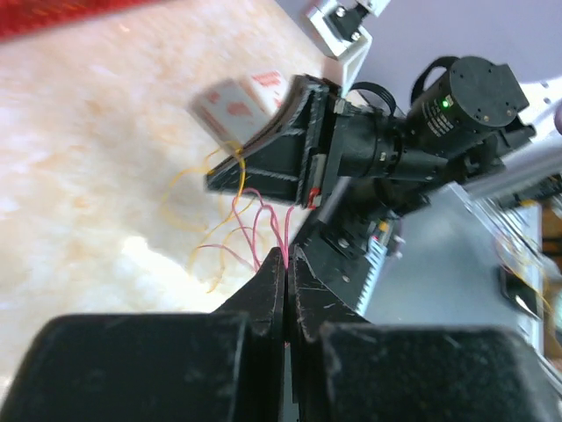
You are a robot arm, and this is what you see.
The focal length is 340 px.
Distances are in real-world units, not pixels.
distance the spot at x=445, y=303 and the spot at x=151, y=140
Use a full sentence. The real-world distance between the spot at x=445, y=303 and the spot at x=151, y=140 is approximately 21.2 inches.
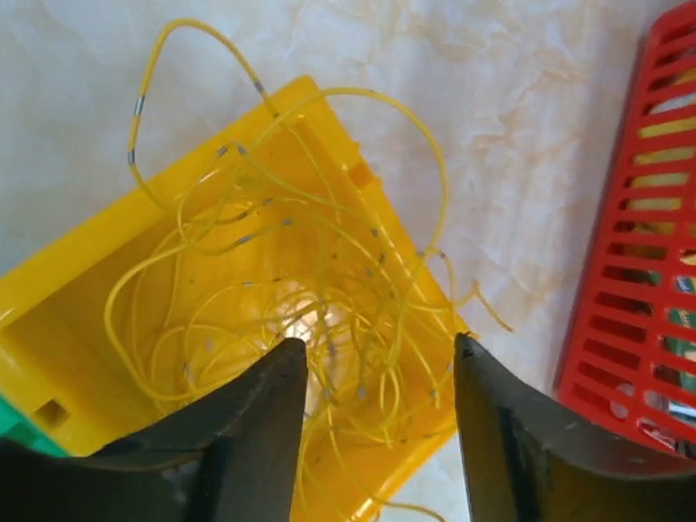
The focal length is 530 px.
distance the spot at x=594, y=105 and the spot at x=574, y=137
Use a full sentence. The real-world distance between the spot at x=594, y=105 and the spot at x=574, y=137 is approximately 1.0 inches.
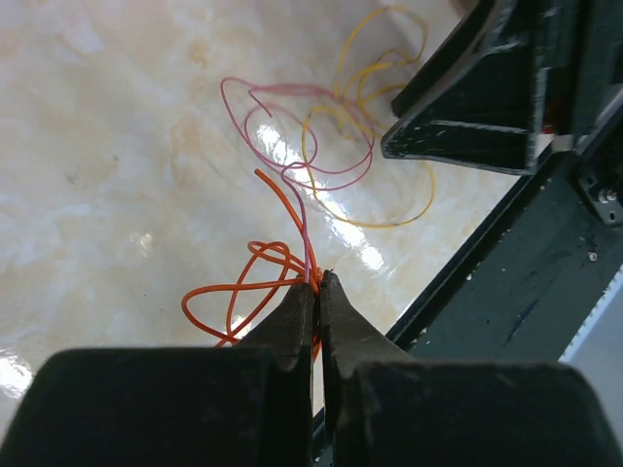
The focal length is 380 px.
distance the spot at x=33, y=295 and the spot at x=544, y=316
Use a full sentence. The real-world distance between the spot at x=33, y=295 and the spot at x=544, y=316 is approximately 13.6 inches.
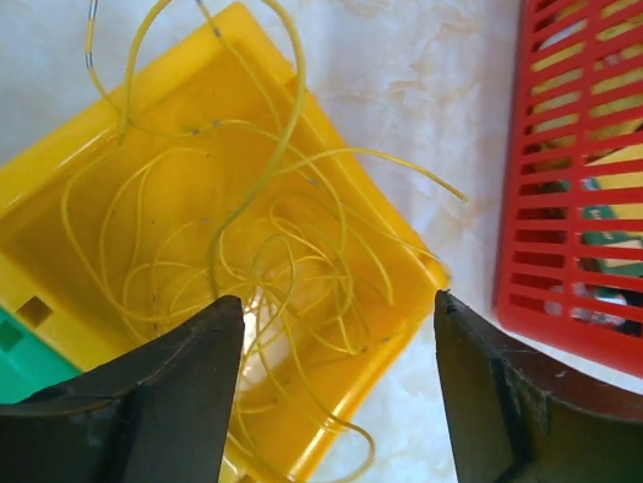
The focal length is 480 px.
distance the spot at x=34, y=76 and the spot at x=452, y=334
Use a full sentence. The real-world distance between the spot at x=34, y=76 and the spot at x=452, y=334 is approximately 7.8 inches.
